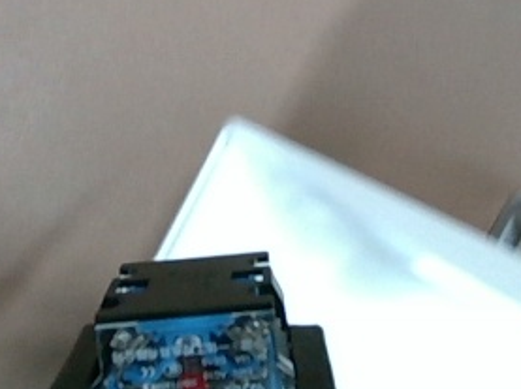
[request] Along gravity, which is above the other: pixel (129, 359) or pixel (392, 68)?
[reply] Pixel (129, 359)
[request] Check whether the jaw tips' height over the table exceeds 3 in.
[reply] Yes
